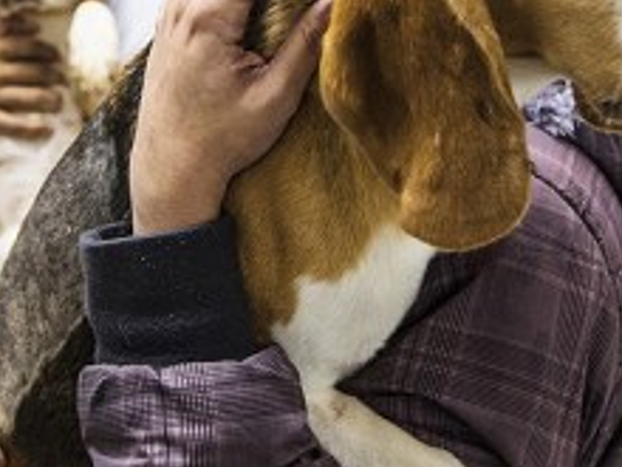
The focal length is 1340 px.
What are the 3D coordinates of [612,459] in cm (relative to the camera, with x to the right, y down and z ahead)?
(23, 17, 110)

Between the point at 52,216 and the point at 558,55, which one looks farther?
the point at 52,216

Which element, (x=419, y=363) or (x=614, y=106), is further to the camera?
(x=419, y=363)

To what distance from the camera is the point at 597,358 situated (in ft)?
3.38

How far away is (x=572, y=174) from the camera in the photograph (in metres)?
1.05

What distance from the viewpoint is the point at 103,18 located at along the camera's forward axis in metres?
1.86

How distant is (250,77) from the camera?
0.89 meters

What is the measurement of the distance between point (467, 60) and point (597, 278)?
31 cm

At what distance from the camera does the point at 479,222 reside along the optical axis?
0.78m

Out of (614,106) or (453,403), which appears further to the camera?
(453,403)

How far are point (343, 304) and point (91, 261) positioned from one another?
0.18 meters

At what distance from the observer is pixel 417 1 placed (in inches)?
30.1

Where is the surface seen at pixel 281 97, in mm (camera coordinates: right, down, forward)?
(-20, -89, 883)

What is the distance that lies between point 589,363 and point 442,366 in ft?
0.38

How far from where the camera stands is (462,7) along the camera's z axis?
2.49 feet

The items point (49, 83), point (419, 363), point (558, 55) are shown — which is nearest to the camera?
point (558, 55)

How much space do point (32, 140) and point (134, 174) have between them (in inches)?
40.2

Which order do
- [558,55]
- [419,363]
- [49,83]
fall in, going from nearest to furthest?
[558,55]
[419,363]
[49,83]

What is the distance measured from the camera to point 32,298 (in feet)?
3.65

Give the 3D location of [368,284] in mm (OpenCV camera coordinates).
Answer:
(38, 34, 939)

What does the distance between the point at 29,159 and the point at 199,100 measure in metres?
1.09

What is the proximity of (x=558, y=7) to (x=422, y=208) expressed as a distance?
0.14 m

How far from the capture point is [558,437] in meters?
1.01
